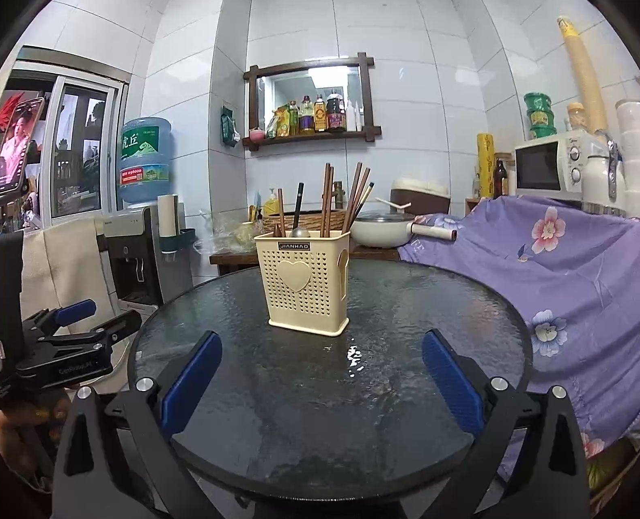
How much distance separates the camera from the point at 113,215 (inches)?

It's about 31.6 in away.

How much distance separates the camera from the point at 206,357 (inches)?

It's about 3.9 in away.

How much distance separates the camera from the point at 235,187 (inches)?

It's about 49.6 in away.

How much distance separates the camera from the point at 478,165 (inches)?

It's about 42.0 in away.

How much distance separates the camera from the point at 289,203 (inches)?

It's about 54.7 in away.

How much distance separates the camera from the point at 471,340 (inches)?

It's about 12.6 in away.

